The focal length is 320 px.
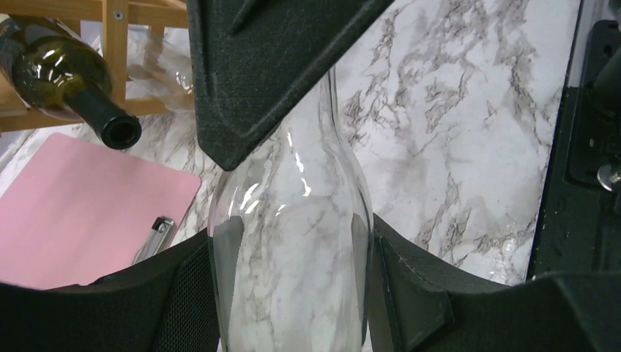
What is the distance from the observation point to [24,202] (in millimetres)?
446

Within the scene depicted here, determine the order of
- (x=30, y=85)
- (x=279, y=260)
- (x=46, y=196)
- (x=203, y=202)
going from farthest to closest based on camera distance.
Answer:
(x=46, y=196) > (x=203, y=202) > (x=30, y=85) > (x=279, y=260)

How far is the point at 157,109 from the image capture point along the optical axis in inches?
15.46

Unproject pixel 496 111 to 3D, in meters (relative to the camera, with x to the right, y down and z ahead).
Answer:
(0.194, -0.073, 0.334)

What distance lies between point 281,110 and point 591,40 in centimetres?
41.8

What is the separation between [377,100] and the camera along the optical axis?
1.235 feet

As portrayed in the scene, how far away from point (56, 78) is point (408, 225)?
335 millimetres

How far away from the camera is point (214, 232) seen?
11.1 cm

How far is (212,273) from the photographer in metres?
0.104

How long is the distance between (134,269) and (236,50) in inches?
2.49

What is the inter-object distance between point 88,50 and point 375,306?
32.1 centimetres

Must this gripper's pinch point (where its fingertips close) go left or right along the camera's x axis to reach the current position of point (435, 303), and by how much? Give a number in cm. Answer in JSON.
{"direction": "right", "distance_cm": 3.0}

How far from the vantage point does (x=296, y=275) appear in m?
0.125

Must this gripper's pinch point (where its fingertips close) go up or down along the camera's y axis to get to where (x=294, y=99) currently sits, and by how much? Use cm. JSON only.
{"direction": "up", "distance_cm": 3.9}

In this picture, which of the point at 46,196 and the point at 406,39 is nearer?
the point at 406,39

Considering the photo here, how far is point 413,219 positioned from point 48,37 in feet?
1.198

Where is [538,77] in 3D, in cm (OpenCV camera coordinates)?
(24.3, -11.0, 33.9)

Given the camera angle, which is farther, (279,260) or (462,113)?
(462,113)

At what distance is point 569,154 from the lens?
0.970 feet

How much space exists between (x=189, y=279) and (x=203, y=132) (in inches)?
1.53

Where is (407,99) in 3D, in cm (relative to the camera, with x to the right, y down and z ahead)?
(10.9, -9.3, 36.6)

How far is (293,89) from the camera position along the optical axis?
0.262 feet

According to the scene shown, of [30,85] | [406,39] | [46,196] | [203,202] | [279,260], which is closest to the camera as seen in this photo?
[279,260]

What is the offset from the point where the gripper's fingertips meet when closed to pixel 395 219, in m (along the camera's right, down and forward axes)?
(0.088, 0.020, 0.163)

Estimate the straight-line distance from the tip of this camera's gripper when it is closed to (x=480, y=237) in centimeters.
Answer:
21.4

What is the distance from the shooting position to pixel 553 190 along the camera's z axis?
0.948 ft

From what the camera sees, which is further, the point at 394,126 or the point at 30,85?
the point at 394,126
